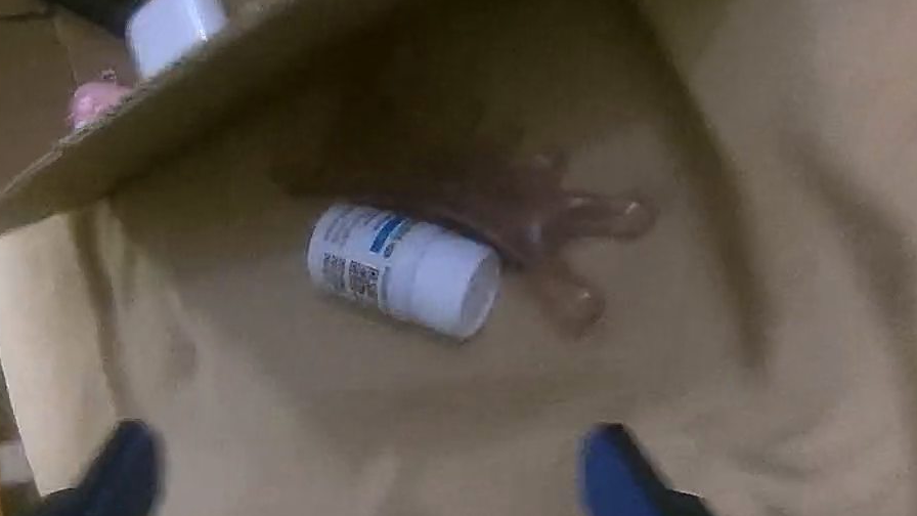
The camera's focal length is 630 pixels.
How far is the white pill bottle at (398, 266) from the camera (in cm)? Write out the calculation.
Real span ≈ 5.3 cm
Edges: (309, 238), (497, 299)
Span in the image = sqrt((497 - 309)^2 + (299 - 238)^2) = 198 px
Depth = focal length * real span / span in the image = 630 * 5.3 / 198 = 16.9 cm
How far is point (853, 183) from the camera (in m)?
0.106
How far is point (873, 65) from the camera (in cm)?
10.3
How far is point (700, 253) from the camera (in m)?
0.131
